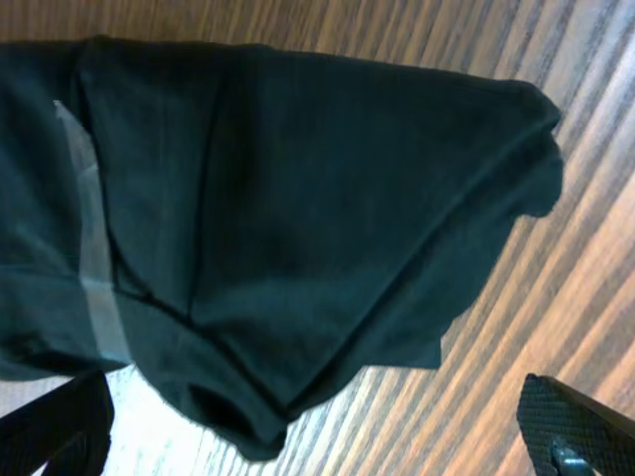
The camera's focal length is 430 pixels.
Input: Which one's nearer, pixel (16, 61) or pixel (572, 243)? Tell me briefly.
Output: Pixel (16, 61) is nearer.
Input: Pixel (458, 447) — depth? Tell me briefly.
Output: Maybe 186 mm.
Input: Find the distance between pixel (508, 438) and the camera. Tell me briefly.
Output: About 180 mm.
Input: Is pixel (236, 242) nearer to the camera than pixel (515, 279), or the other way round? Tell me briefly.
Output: That would be pixel (236, 242).
